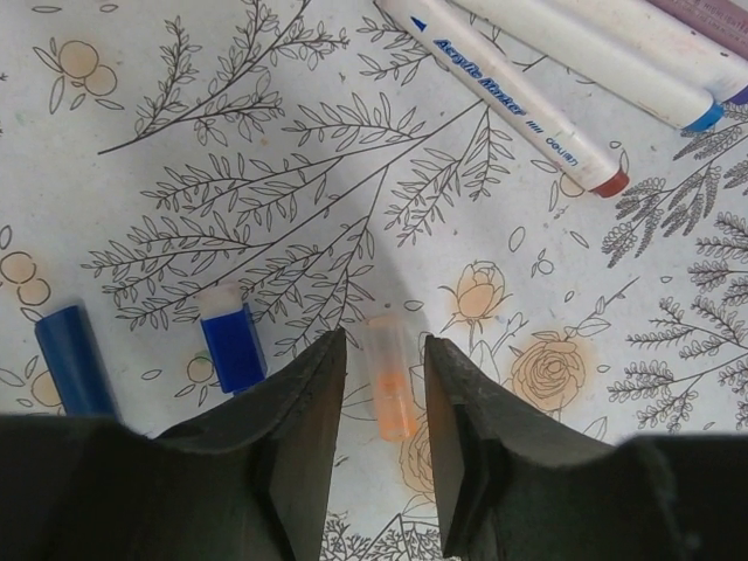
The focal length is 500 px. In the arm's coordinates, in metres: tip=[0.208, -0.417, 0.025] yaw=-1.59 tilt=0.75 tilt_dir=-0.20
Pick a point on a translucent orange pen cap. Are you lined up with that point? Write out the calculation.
Translucent orange pen cap: at (390, 376)
Spot straight below the gripper: (374, 338)
Offset right in the image ≈ 0.005 m
Offset up in the image ≈ -0.013 m
Image right, in the arm's axes = (cos(yaw), sin(yaw)) = (cos(-1.59), sin(-1.59)) = (-0.019, -1.000)
Image up, in the arm's axes = (-sin(yaw), cos(yaw)) = (1.000, -0.019)
Move = offset right × image right + offset up × image up = 0.005 × (-0.019, -1.000) + (-0.013) × (1.000, -0.019) = (-0.013, -0.005) m
Target = tip + move = (0.208, -0.417) + (-0.013, -0.005) = (0.195, -0.422) m
Distance to move = √((-0.013)² + (-0.005)²) = 0.014 m
Lined up (within 0.02 m)? 0.014 < 0.02, so yes
